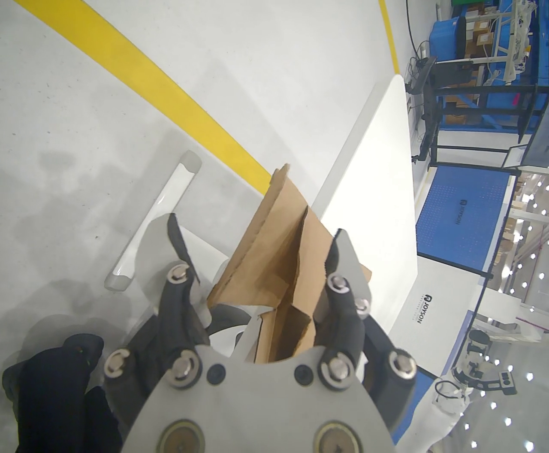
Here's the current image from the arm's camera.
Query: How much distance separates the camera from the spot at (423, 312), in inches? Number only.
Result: 104.5
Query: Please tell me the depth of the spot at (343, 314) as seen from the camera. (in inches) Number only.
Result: 3.0
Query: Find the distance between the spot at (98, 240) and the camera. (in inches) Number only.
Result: 22.2
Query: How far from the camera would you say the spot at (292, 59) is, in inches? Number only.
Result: 33.7
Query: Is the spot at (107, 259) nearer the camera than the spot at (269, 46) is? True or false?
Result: true
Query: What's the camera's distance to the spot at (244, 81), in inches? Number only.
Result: 29.1
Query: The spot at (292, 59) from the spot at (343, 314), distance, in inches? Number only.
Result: 43.2
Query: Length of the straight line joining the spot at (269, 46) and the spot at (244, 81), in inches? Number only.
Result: 7.5
